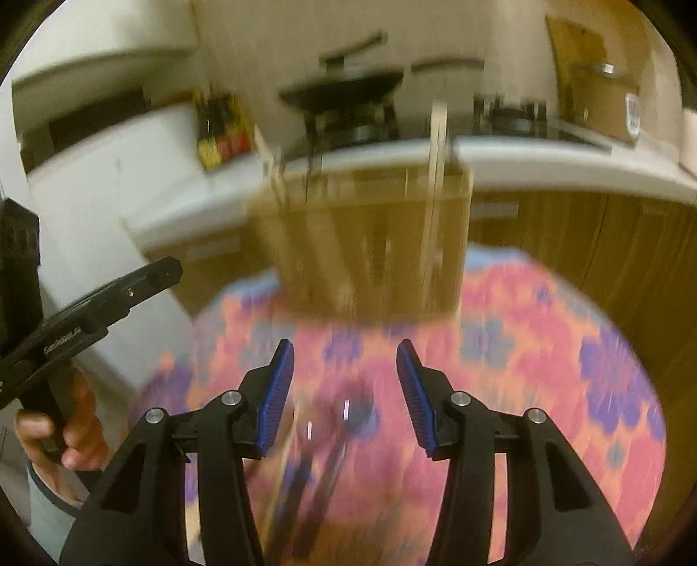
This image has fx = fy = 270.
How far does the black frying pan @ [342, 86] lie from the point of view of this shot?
About 42.2 cm.
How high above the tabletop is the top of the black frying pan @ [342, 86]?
About 28.8 cm.
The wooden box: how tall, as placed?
About 14.3 cm.
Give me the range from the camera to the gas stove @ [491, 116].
About 49.1 cm.
